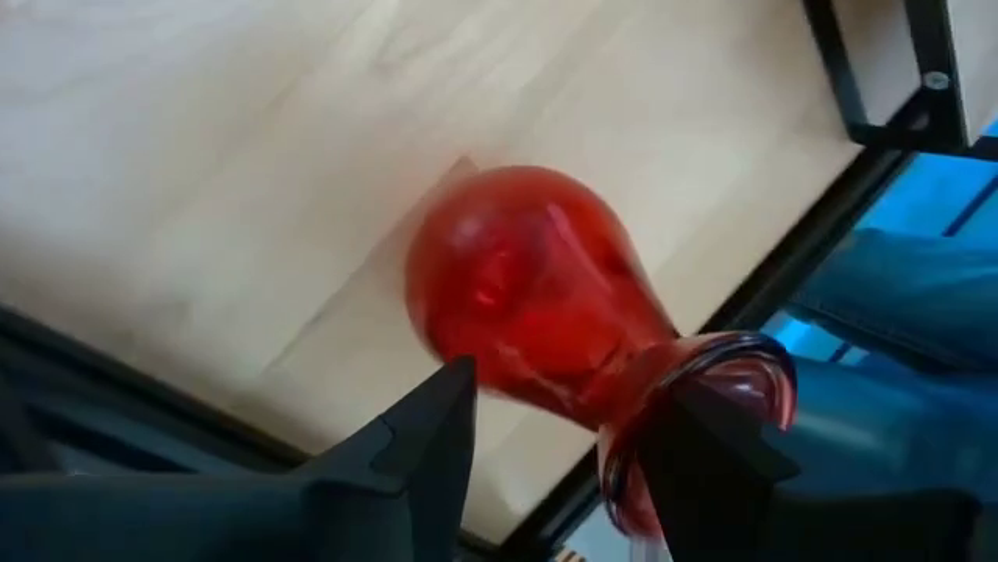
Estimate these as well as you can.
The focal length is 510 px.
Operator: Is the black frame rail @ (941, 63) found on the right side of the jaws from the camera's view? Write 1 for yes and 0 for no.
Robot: 1
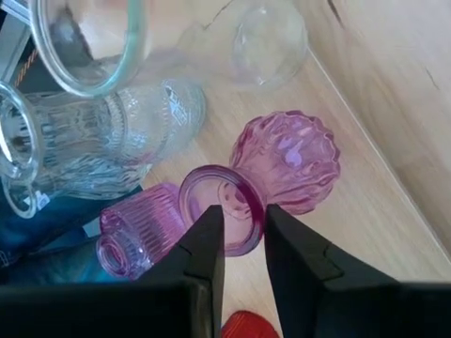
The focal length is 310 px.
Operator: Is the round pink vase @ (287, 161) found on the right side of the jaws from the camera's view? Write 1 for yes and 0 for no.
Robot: 1
